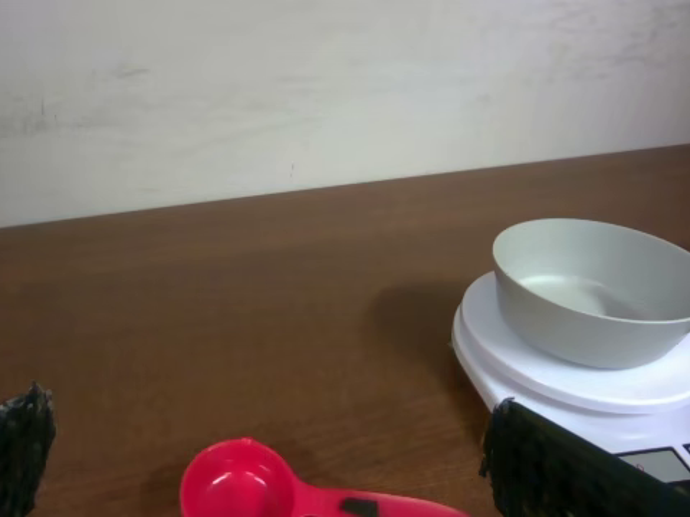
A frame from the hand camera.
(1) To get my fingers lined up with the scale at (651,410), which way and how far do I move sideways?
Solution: right: 8.4 inches
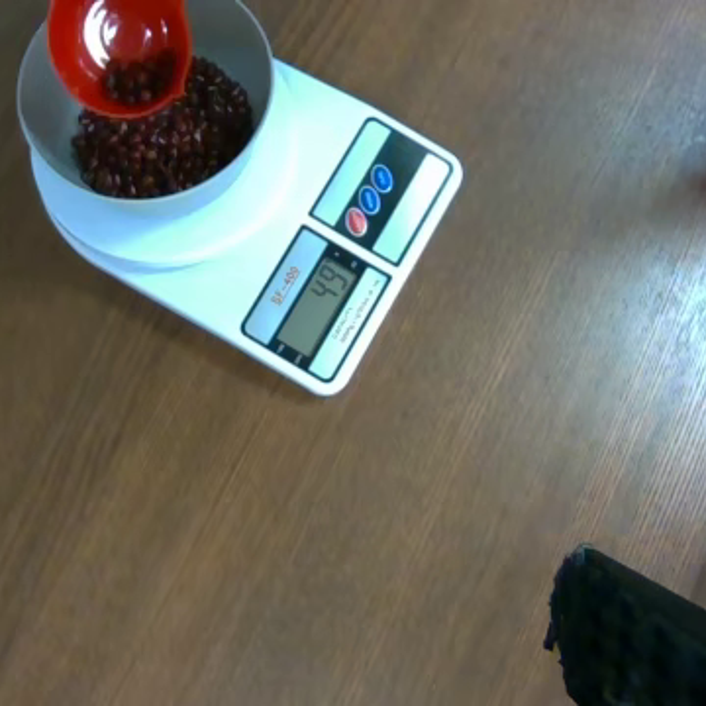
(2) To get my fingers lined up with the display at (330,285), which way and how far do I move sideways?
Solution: right: 1.3 inches
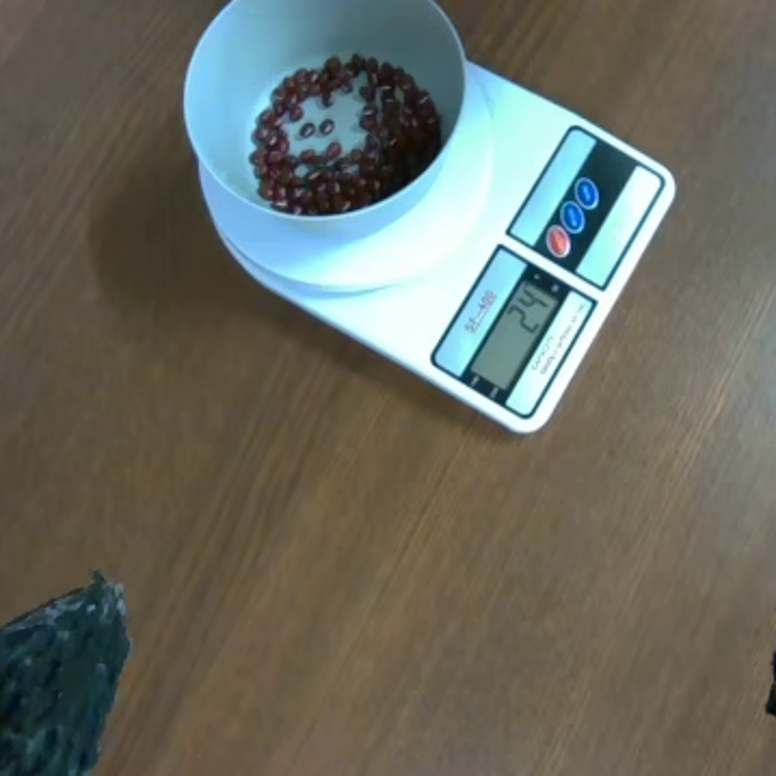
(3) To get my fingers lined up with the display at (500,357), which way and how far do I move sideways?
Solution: right: 0.7 inches
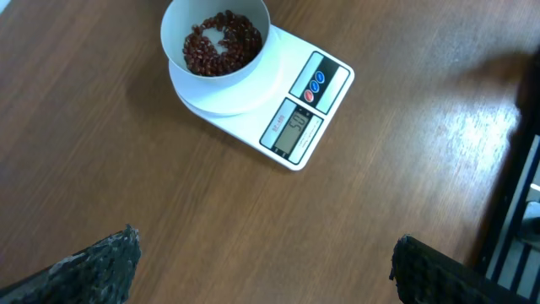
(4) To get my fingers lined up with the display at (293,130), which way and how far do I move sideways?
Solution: right: 1.1 inches
